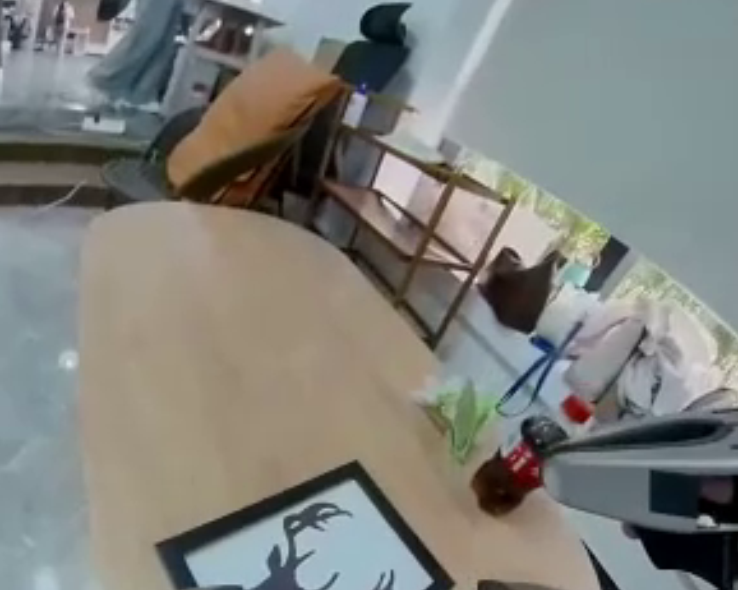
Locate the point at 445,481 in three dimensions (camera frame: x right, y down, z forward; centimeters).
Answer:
(9.0, 21.0, 40.4)

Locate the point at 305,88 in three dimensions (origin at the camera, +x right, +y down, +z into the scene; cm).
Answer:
(-15.5, -52.9, 97.1)

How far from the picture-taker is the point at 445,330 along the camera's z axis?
1.260 m

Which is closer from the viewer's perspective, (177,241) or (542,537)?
(542,537)

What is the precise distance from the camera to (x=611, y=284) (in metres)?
1.178

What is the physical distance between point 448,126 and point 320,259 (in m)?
1.210

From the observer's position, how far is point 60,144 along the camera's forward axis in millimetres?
1658

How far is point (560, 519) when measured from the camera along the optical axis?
0.418m

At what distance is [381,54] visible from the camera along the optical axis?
158.7cm

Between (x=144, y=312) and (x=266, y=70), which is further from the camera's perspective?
(x=266, y=70)

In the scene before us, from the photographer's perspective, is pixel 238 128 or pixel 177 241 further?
pixel 238 128

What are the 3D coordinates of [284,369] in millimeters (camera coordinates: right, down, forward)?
(-104, 89, 465)

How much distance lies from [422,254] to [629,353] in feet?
1.922

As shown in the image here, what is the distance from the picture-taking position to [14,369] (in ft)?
2.535

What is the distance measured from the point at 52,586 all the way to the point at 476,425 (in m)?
0.768

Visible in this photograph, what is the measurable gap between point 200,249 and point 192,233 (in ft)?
0.203

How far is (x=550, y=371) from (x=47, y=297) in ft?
5.112

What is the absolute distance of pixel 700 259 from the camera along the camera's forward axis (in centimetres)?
94.2

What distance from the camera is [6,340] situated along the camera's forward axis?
0.833 metres

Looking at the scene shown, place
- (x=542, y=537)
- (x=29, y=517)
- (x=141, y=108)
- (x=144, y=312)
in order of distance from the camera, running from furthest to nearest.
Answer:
(x=141, y=108), (x=29, y=517), (x=144, y=312), (x=542, y=537)

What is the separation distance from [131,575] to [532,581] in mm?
389

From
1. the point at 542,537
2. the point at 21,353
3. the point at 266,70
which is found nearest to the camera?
the point at 542,537

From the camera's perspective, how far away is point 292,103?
0.967m
